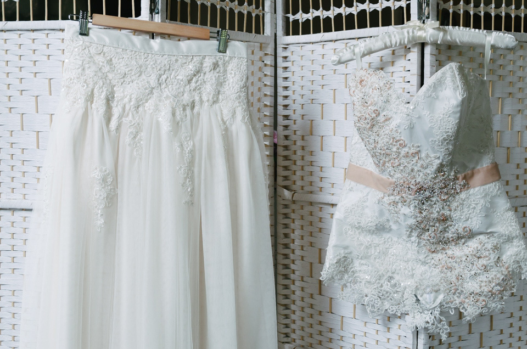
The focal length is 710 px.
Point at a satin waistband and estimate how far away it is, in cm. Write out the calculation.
Pixel: (153, 43)
Opposite edges: (66, 33), (245, 52)
Size in the image = √((245 − 66)² + (52 − 33)²) = 180 px
Physical size ≈ 37.4 cm
Distance from the camera = focal length × physical size / size in the image = 710 × 37.4 / 180 = 147.5 cm
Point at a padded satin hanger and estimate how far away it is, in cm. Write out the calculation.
Pixel: (426, 37)
Opposite edges: (332, 56), (514, 37)
Size in the image = √((514 − 332)² + (56 − 37)²) = 183 px
Physical size ≈ 39.3 cm
Distance from the camera = focal length × physical size / size in the image = 710 × 39.3 / 183 = 152.5 cm
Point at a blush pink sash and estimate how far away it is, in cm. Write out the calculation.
Pixel: (386, 182)
Opposite edges: (347, 178), (500, 176)
Size in the image = √((500 − 347)² + (178 − 176)²) = 153 px
Physical size ≈ 33.3 cm
Distance from the camera = focal length × physical size / size in the image = 710 × 33.3 / 153 = 154.5 cm
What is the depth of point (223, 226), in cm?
147.5
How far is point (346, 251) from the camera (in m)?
1.591
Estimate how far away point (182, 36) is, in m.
1.547
